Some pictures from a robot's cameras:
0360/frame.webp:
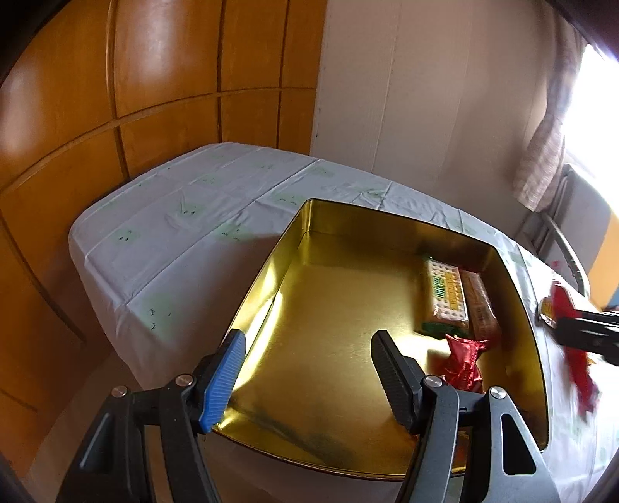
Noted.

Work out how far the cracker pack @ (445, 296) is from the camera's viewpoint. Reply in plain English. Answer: Roughly 230 mm from the viewpoint.
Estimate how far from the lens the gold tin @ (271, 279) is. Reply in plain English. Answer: 220 mm.
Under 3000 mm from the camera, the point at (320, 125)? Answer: yes
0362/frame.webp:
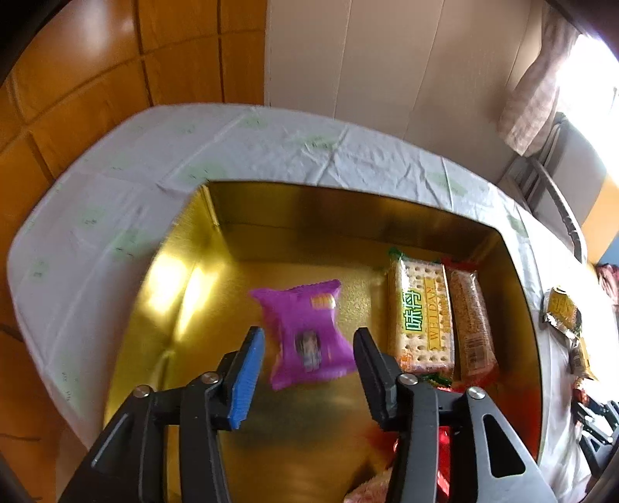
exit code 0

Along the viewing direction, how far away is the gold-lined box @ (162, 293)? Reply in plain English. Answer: About 140 mm.
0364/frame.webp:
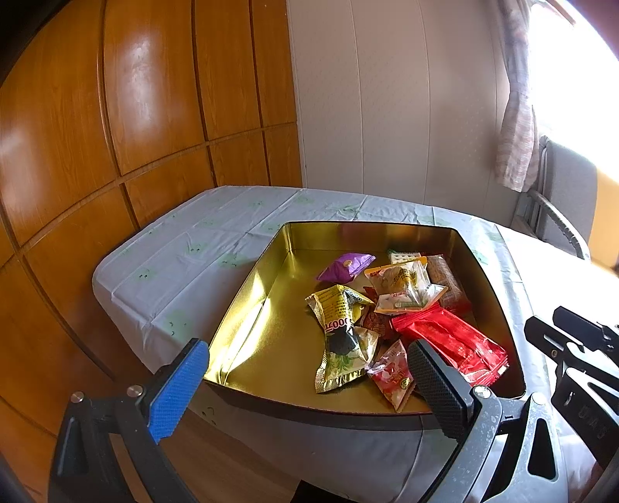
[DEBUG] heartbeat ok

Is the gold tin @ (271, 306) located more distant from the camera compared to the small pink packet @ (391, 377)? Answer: yes
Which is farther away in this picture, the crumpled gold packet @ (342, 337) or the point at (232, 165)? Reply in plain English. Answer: the point at (232, 165)
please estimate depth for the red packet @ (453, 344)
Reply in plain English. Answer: It's 168 mm away.
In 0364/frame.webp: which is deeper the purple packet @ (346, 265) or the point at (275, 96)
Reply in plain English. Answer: The point at (275, 96) is the more distant one.
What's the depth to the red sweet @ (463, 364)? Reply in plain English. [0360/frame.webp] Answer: Depth: 171 mm.
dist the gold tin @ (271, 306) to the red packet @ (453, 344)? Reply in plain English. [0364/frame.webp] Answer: Somewhere around 211 mm.
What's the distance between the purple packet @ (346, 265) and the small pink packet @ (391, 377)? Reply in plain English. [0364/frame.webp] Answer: Looks like 142 mm.
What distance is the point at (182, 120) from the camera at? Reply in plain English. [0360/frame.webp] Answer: About 548 mm.
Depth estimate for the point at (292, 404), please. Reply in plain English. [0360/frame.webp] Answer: It's about 162 mm away.
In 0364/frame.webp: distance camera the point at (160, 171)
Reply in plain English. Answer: 625 mm from the camera.
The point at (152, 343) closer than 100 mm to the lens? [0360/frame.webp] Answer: no
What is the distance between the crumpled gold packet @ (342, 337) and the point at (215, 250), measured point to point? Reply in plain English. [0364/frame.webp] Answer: ~310 mm
